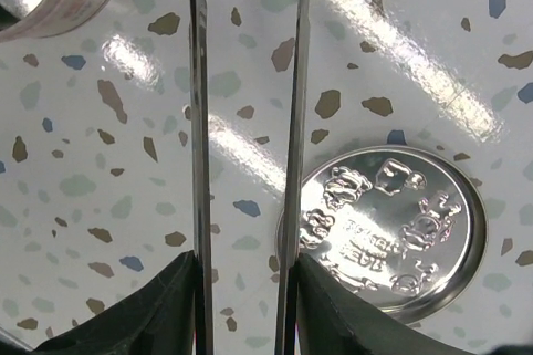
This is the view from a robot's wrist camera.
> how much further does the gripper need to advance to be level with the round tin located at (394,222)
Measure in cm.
10.1
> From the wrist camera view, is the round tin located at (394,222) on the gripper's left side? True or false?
False.
